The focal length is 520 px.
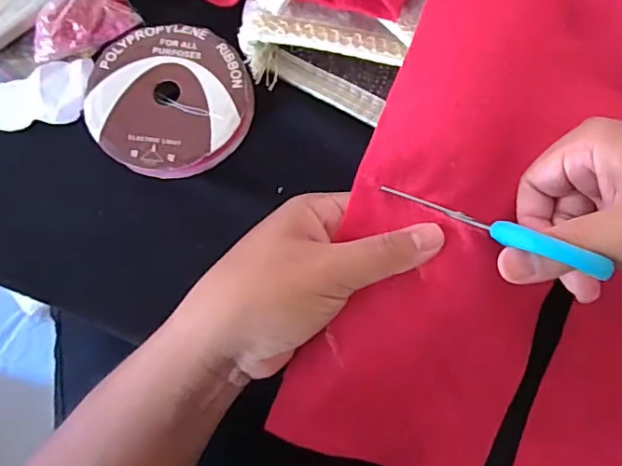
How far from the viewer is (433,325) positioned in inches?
11.04

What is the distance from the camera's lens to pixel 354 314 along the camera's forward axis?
27.6 cm

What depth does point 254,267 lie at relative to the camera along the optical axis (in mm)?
252

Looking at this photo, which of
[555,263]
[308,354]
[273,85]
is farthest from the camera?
[273,85]

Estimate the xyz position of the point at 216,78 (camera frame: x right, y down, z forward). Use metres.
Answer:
(-0.057, -0.098, 0.330)

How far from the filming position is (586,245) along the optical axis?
0.686 ft

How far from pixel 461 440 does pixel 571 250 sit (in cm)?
13.9

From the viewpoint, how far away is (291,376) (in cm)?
28.7

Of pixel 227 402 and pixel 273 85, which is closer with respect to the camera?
pixel 227 402

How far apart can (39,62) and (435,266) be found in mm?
289

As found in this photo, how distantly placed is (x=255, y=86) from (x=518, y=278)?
0.20m

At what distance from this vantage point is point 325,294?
0.25 metres

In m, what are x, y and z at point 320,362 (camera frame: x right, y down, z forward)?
(0.007, 0.065, 0.283)

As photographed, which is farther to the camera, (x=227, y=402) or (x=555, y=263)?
(x=227, y=402)

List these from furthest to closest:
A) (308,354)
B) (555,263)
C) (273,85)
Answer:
(273,85)
(308,354)
(555,263)

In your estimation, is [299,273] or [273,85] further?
[273,85]

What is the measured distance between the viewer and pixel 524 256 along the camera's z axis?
0.22 meters

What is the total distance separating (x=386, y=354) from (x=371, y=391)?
0.02m

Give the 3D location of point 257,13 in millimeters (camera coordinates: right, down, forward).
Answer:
(-32, -137, 318)

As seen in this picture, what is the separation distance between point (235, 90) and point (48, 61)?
0.13 meters

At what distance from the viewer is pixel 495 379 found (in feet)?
0.97

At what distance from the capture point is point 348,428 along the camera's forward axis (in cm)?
29.4
